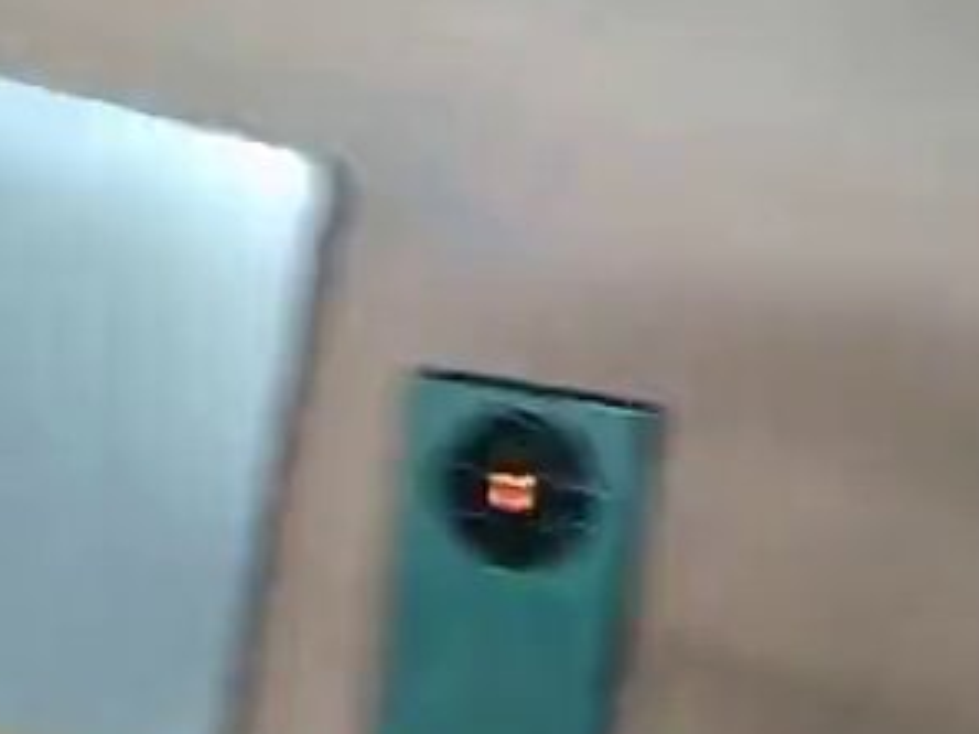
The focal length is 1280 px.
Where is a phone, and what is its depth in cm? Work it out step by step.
Position in the image: (504, 626)
Edge pixels: (386, 617), (625, 651)
Size in pixels = √((625 − 386)² + (651 − 617)²) = 241 px
Actual size ≈ 7.3 cm
Depth = focal length × actual size / size in pixels = 1280 × 7.3 / 241 = 38.8 cm
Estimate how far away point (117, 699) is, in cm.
41.5
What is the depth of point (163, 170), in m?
0.364
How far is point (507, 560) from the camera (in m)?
0.377
